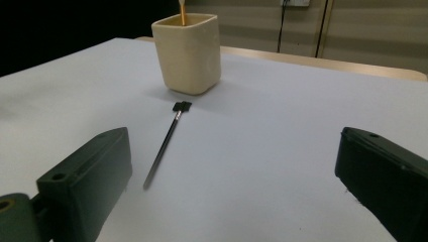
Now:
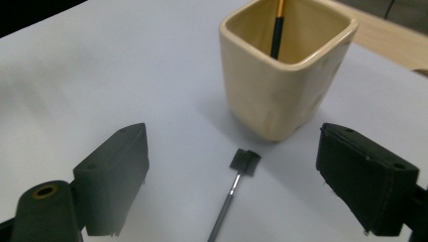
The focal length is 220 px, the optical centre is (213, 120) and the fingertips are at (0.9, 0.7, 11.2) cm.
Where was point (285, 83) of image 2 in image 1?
[188, 36]
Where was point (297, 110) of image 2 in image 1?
[202, 61]
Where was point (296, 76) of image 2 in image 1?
[192, 31]
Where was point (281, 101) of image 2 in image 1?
[190, 51]
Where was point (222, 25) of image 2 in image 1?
[153, 24]
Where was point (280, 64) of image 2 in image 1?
[183, 26]
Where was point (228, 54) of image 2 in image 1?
[159, 37]
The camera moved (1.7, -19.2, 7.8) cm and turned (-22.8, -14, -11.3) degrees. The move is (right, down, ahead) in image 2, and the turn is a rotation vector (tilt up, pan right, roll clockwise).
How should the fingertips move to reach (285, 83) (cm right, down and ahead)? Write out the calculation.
Match in image 1: (188, 36)
Lens distortion: small
With the camera's turn undone = (188, 36) rotated by (22.8, 14, 11.3) degrees = (276, -91)
Parallax in y = -91 − 83 = -174 px
Pixels from centre = -91 − 120 = -211 px
Depth = (focal length × move down − pixels from centre × move ahead) / parallax = (220 × (-19.2) − (-211) × 7.8) / (-174) = (-4224 − (-1645.8)) / (-174) = -2578.2 / (-174) = 14.8 cm
Right of the camera = (x − centre x) × depth / focal length = (285 − 213) × 14.8 / 220 = 4.8 cm
Down from the camera = (y − centre y) × depth / focal length = (83 − 120) × 14.8 / 220 = -2.5 cm
Offset = (right, down, depth) − fingertips = (4.8, -2.5, 14.8) − (0.9, 0.7, 11.2) = (3.9, -3.2, 3.6) cm
Would closing now pinch that exact spot? no
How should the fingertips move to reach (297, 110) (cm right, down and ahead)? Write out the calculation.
Match in image 1: (202, 61)
Lens distortion: small
With the camera's turn undone = (202, 61) rotated by (22.8, 14, 11.3) degrees = (286, -49)
Parallax in y = -49 − 110 = -159 px
Pixels from centre = -49 − 120 = -169 px
Depth = (focal length × move down − pixels from centre × move ahead) / parallax = (220 × (-19.2) − (-169) × 7.8) / (-159) = (-4224 − (-1318.2)) / (-159) = -2905.8 / (-159) = 18.3 cm
Right of the camera = (x − centre x) × depth / focal length = (297 − 213) × 18.3 / 220 = 7.0 cm
Down from the camera = (y − centre y) × depth / focal length = (110 − 120) × 18.3 / 220 = -0.8 cm
Offset = (right, down, depth) − fingertips = (7.0, -0.8, 18.3) − (0.9, 0.7, 11.2) = (6.1, -1.5, 7.1) cm
Would closing now pinch that exact spot? no
